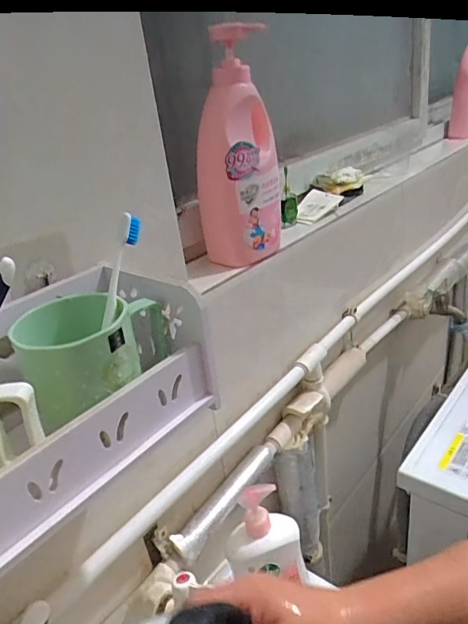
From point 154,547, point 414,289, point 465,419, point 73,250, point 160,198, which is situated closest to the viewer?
point 73,250

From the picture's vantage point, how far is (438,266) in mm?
1240

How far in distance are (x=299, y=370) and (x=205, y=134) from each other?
360 millimetres

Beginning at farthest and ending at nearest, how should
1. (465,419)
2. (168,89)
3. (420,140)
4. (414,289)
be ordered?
1. (420,140)
2. (414,289)
3. (465,419)
4. (168,89)

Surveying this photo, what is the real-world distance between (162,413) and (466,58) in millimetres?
1325

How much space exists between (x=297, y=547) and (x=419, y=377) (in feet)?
2.913

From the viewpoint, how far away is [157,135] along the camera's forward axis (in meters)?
0.480

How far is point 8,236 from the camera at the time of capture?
0.385 metres

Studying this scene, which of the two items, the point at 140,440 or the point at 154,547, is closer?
the point at 140,440

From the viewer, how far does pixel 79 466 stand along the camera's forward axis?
1.066ft

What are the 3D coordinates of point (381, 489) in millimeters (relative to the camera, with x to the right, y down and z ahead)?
(368, 445, 1211)

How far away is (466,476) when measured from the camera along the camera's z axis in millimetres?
705

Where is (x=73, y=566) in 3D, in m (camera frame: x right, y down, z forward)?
(-0.162, 0.257, 0.488)

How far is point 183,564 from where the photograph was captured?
0.579 meters

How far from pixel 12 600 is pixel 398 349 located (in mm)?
888

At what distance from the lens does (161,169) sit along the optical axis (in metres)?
0.494

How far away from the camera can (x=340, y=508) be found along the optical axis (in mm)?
1063

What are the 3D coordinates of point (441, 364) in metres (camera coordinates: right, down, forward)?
(0.587, 0.149, 1.364)

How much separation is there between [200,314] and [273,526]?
36.1 centimetres

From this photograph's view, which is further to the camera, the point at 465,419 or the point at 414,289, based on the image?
the point at 414,289

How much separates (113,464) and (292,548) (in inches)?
14.00

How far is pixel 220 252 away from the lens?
2.143ft

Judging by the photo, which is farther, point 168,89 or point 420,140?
point 420,140
